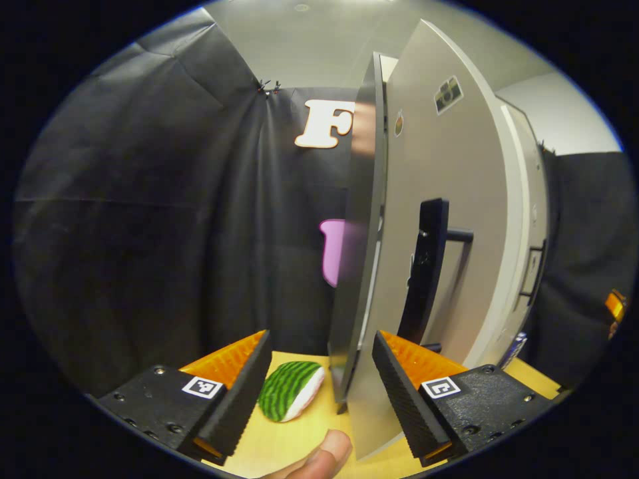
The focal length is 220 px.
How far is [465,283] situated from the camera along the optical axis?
0.382 ft

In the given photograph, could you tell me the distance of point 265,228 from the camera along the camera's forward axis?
0.87m

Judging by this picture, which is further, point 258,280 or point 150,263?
point 258,280

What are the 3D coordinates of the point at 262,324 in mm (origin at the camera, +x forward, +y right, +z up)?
(906, -271, -458)

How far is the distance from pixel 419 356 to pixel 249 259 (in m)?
0.86

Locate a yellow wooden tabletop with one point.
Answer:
(304, 432)

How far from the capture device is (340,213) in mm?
851

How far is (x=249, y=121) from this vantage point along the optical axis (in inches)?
30.32

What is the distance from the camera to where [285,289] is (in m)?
0.89

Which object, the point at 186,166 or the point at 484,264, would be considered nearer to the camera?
the point at 484,264

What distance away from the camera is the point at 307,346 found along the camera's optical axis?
905 mm

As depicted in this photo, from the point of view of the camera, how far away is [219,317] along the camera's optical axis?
0.70 meters

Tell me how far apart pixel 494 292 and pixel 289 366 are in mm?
590

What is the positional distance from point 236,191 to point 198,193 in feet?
0.82

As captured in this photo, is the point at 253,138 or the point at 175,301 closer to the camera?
the point at 175,301

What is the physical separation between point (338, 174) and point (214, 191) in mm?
486

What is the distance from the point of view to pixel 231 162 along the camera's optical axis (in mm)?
723

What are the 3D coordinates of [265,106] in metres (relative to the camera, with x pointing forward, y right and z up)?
(0.827, -0.266, 0.744)
